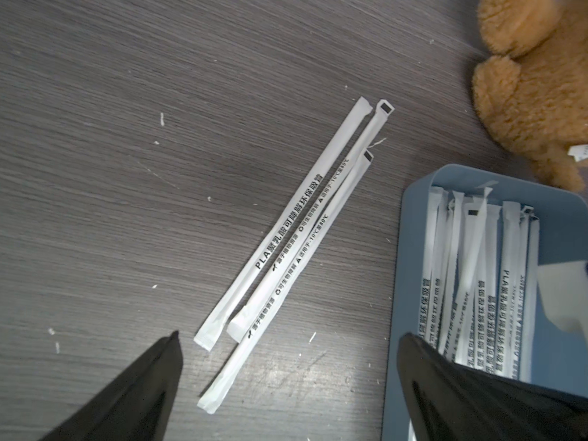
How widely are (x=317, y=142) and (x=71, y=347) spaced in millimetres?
236

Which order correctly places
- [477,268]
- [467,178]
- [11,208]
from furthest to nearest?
[477,268], [467,178], [11,208]

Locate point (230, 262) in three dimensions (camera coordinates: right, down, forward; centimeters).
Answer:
(-5.1, 3.1, 19.7)

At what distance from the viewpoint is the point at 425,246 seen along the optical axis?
0.718 feet

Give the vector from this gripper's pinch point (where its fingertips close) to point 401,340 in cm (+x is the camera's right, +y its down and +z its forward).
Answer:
(4.8, -0.1, 0.9)

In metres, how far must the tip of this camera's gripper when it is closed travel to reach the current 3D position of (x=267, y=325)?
0.112

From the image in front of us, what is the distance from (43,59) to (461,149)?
37.0 centimetres

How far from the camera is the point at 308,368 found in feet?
0.690

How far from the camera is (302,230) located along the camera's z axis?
20.9 cm

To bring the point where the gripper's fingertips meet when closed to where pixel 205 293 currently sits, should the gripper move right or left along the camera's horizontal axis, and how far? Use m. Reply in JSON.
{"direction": "left", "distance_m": 0.065}

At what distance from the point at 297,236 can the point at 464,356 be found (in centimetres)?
18.5

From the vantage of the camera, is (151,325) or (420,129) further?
(420,129)

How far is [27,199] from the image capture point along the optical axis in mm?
163

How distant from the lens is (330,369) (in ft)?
0.707

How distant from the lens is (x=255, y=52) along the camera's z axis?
0.210 metres

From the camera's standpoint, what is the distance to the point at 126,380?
0.229ft

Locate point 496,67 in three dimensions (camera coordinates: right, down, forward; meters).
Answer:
(0.190, -0.135, 0.235)

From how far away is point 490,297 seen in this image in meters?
0.249

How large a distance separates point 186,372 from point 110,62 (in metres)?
0.229

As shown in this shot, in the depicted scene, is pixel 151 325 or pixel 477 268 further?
pixel 477 268

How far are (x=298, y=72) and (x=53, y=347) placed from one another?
27.2 cm

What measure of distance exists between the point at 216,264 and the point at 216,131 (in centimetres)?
10.2

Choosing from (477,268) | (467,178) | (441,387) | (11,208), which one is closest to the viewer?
(441,387)

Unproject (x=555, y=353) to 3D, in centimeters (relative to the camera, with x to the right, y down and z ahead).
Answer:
(25.2, 12.0, 25.2)

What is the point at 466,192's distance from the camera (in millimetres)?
251

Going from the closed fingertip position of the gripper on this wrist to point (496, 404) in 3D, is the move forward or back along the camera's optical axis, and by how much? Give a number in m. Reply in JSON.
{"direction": "back", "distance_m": 0.031}
